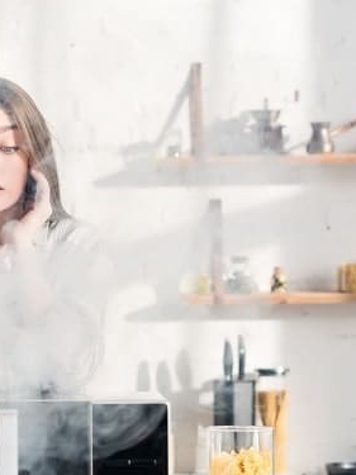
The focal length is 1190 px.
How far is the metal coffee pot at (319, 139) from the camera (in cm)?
342.8
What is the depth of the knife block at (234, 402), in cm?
335.2
